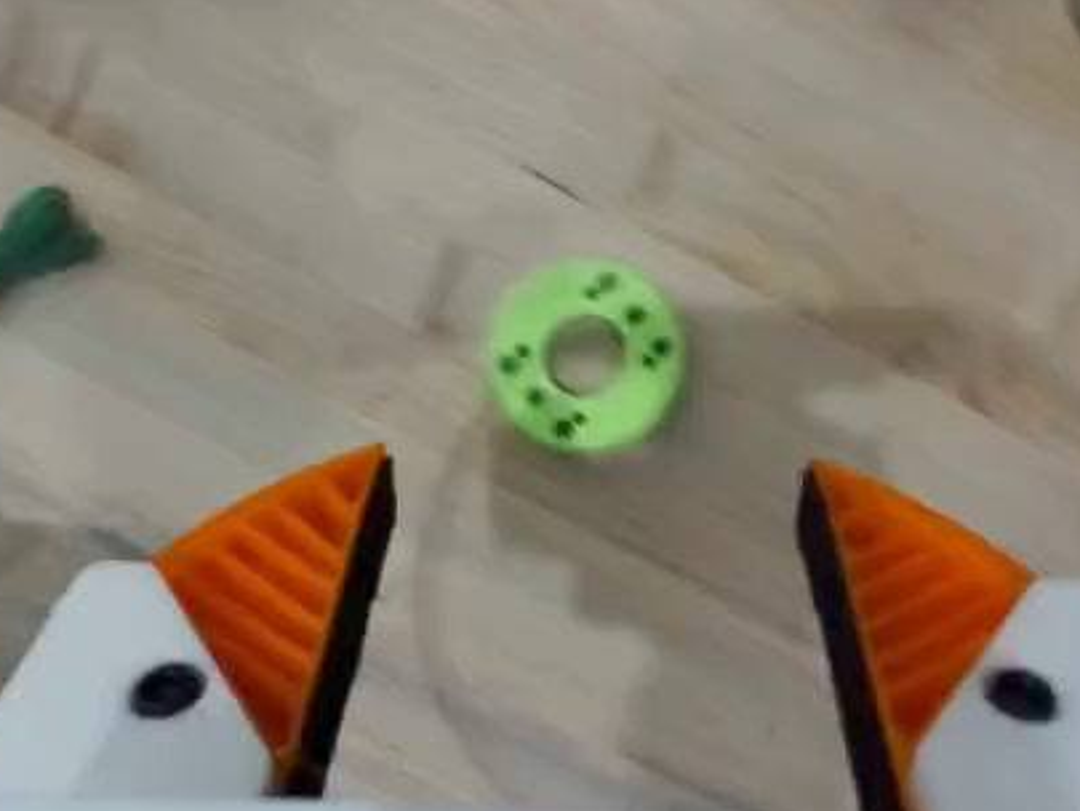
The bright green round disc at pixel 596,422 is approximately 3.5 in in width.
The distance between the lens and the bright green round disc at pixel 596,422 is 17.3 in.
